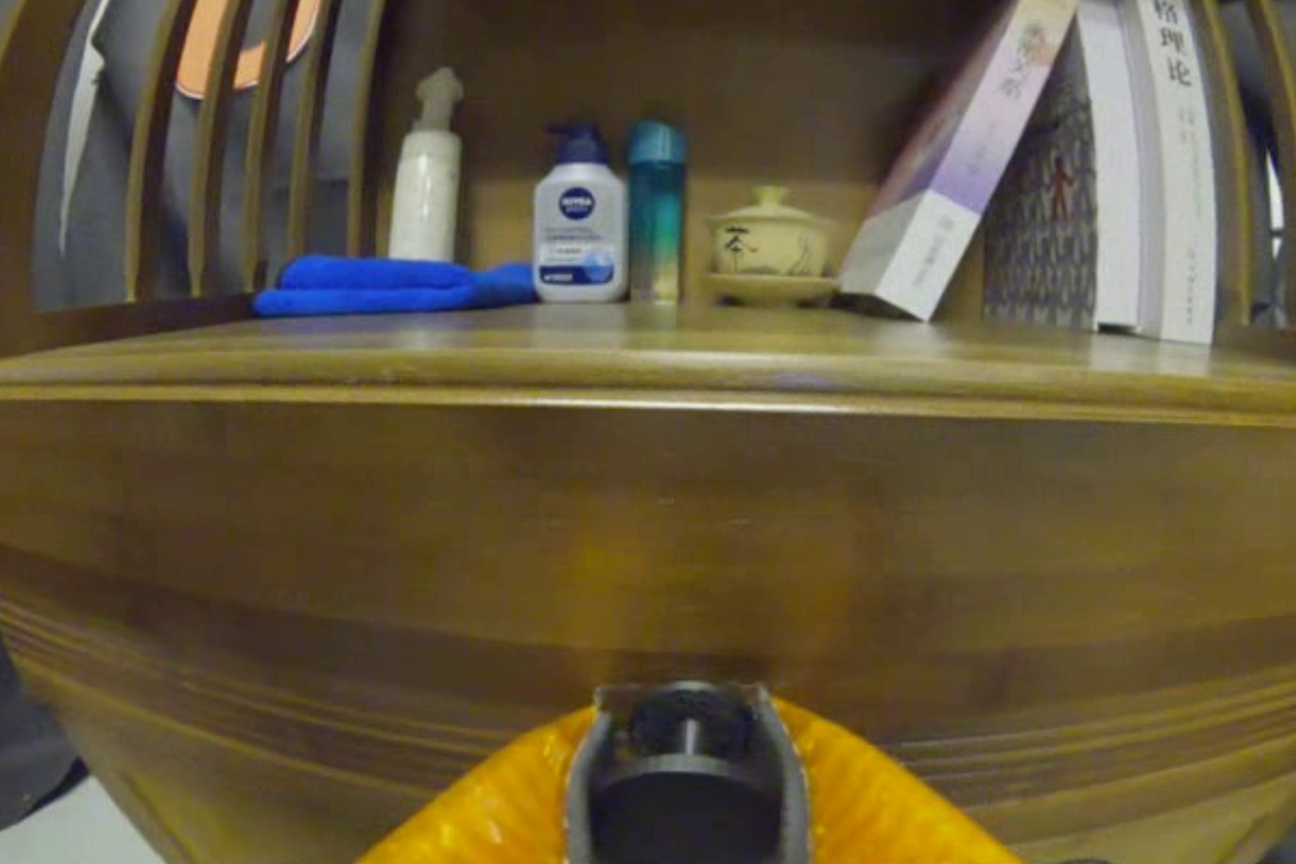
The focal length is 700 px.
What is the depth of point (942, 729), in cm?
14.1
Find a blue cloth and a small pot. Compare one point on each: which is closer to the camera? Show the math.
Blue cloth: pixel (383, 284), depth ≈ 33.9 cm
Small pot: pixel (767, 236), depth ≈ 38.7 cm
Compare the depths: 33.9 < 38.7
Answer: blue cloth
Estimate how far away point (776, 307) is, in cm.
39.9
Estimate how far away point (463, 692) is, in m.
0.14
